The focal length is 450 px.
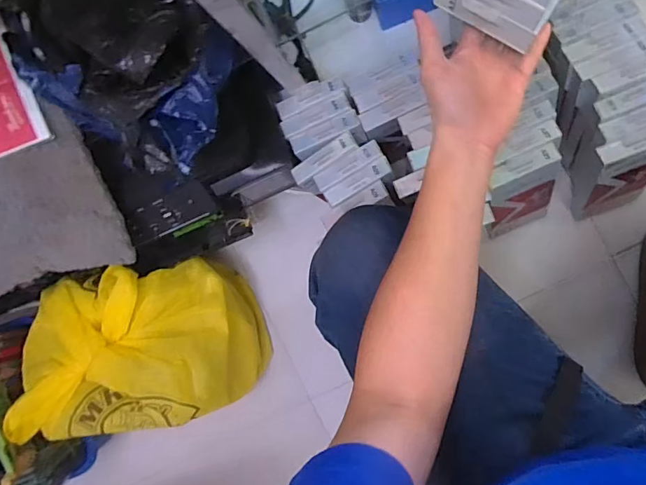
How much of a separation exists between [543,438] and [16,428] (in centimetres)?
74.9

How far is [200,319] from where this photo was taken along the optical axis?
0.724m

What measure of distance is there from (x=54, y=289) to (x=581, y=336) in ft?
2.780

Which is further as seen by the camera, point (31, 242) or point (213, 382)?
point (213, 382)

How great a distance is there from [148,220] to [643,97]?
700 millimetres

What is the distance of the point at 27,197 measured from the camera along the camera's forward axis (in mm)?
582

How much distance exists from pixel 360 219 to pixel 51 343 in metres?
0.556

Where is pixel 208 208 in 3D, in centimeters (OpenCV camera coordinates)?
(-16.1, -4.8, 66.0)

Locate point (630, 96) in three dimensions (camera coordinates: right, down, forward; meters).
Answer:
(0.408, -0.193, 0.559)

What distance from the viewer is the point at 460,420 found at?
0.410 m

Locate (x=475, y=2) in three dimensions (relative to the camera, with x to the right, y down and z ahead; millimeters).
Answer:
(137, -213, 390)

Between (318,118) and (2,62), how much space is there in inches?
14.78

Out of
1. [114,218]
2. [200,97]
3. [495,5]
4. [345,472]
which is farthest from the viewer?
[114,218]

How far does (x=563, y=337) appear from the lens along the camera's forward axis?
2.213 feet

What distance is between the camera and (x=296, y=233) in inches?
34.34

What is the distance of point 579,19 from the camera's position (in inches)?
22.22

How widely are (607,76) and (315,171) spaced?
41.3cm

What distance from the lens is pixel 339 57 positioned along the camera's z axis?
77.5 centimetres

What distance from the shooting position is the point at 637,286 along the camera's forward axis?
717 millimetres

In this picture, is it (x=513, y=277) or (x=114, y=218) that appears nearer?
(x=114, y=218)

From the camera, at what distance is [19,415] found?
721 mm

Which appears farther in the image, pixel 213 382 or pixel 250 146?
pixel 213 382

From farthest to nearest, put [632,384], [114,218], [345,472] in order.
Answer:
[632,384] → [114,218] → [345,472]
